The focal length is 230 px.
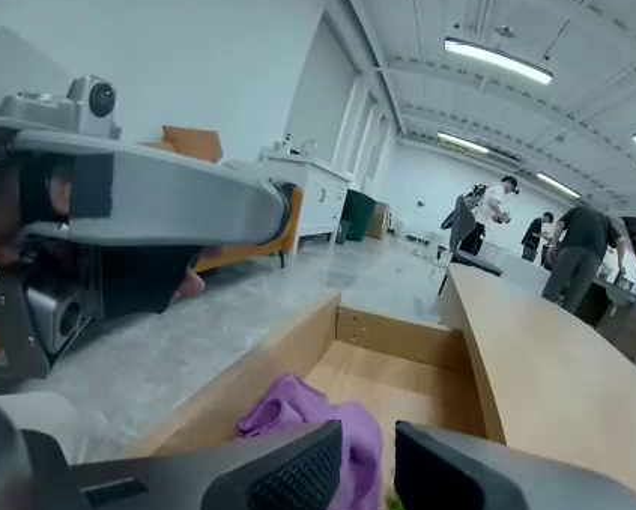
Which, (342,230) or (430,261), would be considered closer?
(342,230)

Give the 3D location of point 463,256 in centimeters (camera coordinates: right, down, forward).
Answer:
(99.5, -2.8, 137.9)

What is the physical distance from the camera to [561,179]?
327.0cm

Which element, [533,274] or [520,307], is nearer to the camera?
[520,307]

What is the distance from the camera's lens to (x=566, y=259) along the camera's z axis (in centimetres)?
133.3

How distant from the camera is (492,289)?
1.366 feet

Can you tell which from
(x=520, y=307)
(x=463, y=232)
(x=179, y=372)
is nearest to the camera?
(x=520, y=307)

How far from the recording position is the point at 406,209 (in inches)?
203.96

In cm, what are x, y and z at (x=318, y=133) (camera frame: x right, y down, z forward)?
(-4.0, -156.0, 288.8)

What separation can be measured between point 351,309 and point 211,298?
92.5 cm

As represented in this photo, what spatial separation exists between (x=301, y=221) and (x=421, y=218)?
4026 millimetres

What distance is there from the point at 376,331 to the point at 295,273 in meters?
1.310

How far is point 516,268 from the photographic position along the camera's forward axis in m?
2.072

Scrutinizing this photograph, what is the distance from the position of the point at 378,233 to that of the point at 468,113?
2980mm

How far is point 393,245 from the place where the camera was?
3.898 m

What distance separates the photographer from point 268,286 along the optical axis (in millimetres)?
1298

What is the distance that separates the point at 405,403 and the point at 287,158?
1.963 metres

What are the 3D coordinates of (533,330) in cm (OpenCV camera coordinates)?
(32.3, 9.8, 23.5)

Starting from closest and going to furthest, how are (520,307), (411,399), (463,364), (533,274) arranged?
1. (411,399)
2. (463,364)
3. (520,307)
4. (533,274)

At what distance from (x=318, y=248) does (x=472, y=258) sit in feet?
4.891

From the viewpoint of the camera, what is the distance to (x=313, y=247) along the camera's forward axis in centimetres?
244.4

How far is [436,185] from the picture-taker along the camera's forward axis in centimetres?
486.1

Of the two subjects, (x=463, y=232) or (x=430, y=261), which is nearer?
(x=463, y=232)
